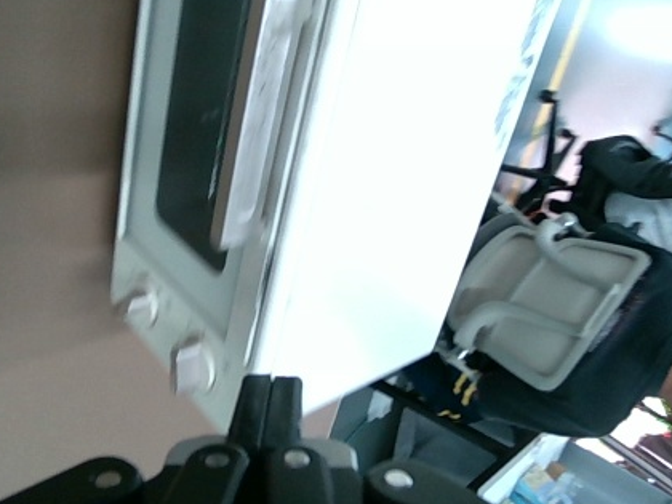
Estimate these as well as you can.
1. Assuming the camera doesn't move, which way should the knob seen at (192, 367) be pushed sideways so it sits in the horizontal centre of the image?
Right.
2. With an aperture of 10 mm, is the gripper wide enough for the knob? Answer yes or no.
No.
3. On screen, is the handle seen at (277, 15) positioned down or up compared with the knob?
Up.
